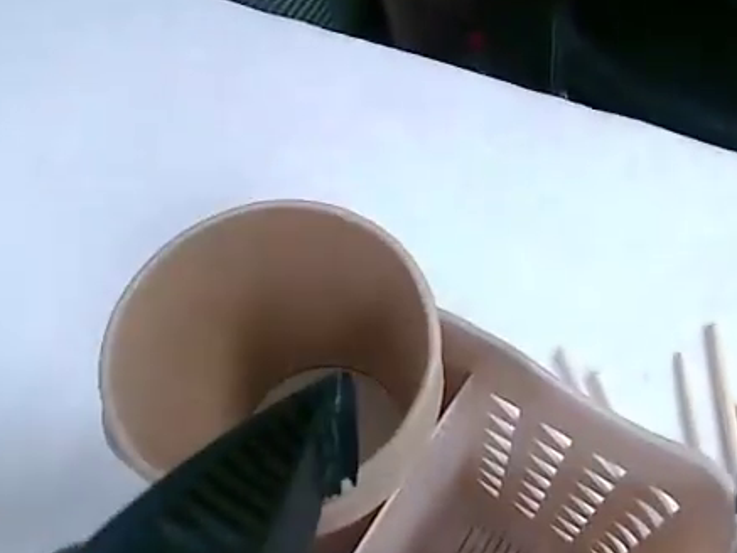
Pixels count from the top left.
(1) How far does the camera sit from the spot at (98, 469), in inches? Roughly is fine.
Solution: 14 inches
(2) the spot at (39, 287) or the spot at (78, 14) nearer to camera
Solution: The spot at (39, 287)
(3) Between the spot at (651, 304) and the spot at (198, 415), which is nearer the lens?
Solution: The spot at (198, 415)
